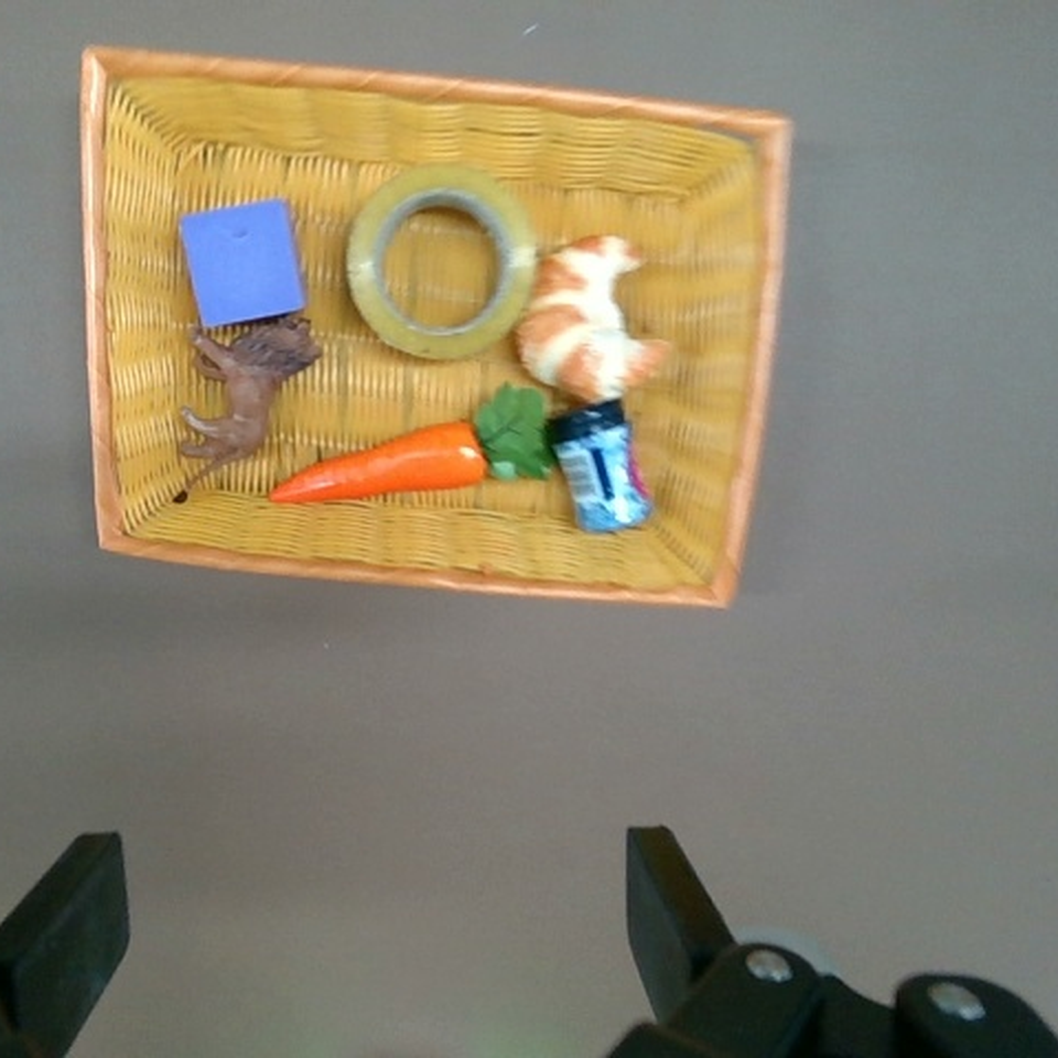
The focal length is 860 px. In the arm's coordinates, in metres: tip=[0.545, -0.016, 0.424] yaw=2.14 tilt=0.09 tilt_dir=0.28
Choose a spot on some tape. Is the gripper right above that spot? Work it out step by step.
Tape: pixel (461, 188)
Where the gripper would land: (427, 499)
Error right in the picture ~ 0.024 m
Error up in the picture ~ 0.188 m
Picture right, in the arm's axes = (cos(yaw), sin(yaw)) = (cos(2.14), sin(2.14)) = (-0.539, 0.842)
Picture up, in the arm's axes = (-sin(yaw), cos(yaw)) = (-0.842, -0.539)
Move = error right * picture right + error up * picture up = 0.024 * (-0.539, 0.842) + 0.188 * (-0.842, -0.539) = (-0.171, -0.081) m
Target = tip + move = (0.545, -0.016) + (-0.171, -0.081) = (0.374, -0.097) m
Distance to move = sqrt((-0.171)**2 + (-0.081)**2) = 0.189 m
Lined up (within 0.02 m)? 0.189 >= 0.02, so no
